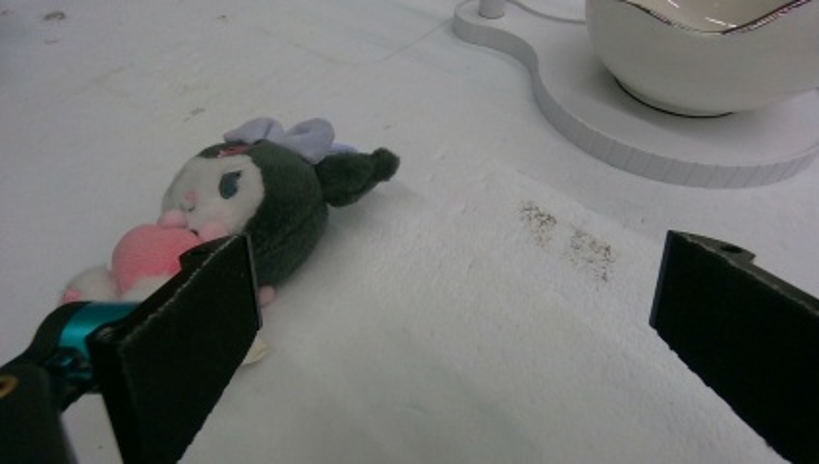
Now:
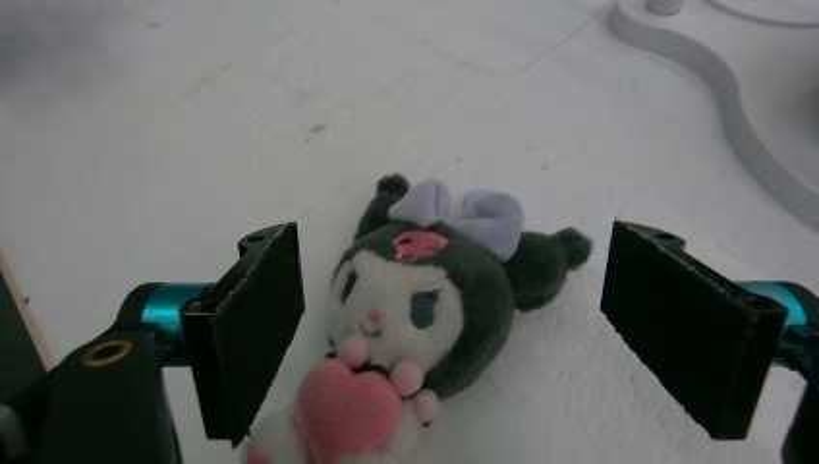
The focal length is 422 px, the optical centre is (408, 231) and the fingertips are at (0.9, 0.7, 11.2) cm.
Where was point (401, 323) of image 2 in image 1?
[211, 197]
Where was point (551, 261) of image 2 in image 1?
[356, 166]
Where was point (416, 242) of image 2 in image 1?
[237, 149]
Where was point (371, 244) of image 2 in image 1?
[201, 153]
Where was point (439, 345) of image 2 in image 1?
[242, 208]
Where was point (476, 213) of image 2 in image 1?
[294, 132]
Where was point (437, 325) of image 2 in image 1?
[240, 194]
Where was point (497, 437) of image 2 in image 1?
[321, 316]
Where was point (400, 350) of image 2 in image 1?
[210, 216]
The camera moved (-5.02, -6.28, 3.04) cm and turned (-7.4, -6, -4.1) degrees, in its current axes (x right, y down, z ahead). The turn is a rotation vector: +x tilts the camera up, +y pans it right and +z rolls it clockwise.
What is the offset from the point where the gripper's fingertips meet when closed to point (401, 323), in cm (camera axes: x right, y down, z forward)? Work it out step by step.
Same point in image 1: (211, 197)
Lens distortion: small
Corrected for the turn = (211, 197) rotated by (7.4, 6, 4.1) degrees = (264, 132)
Shift in y = 132 - 323 = -191 px
Pixels from centre = 132 - 231 = -99 px
Depth = (focal length * move down - pixels from centre * move ahead) / shift = (422 * (-6.28) - (-99) * 3.04) / (-191) = (-2650.16 - (-300.96)) / (-191) = -2349.2 / (-191) = 12.3 cm
Right of the camera = (x - centre x) * depth / focal length = (401 - 408) * 12.3 / 422 = -0.2 cm
Down from the camera = (y - centre y) * depth / focal length = (323 - 231) * 12.3 / 422 = 2.7 cm
Offset = (right, down, depth) - fingertips = (-0.2, 2.7, 12.3) - (0.9, 0.7, 11.2) = (-1.1, 2.0, 1.1) cm
Between the fingers? no
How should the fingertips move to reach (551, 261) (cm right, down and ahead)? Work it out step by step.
Same point in image 1: (356, 166)
Lens distortion: small
Corrected for the turn = (356, 166) rotated by (7.4, 6, 4.1) degrees = (406, 107)
Shift in y = 107 - 261 = -154 px
Pixels from centre = 107 - 231 = -124 px
Depth = (focal length * move down - pixels from centre * move ahead) / shift = (422 * (-6.28) - (-124) * 3.04) / (-154) = (-2650.16 - (-376.96)) / (-154) = -2273.2 / (-154) = 14.8 cm
Right of the camera = (x - centre x) * depth / focal length = (551 - 408) * 14.8 / 422 = 5.0 cm
Down from the camera = (y - centre y) * depth / focal length = (261 - 231) * 14.8 / 422 = 1.1 cm
Offset = (right, down, depth) - fingertips = (5.0, 1.1, 14.8) - (0.9, 0.7, 11.2) = (4.1, 0.4, 3.6) cm
Between the fingers? no
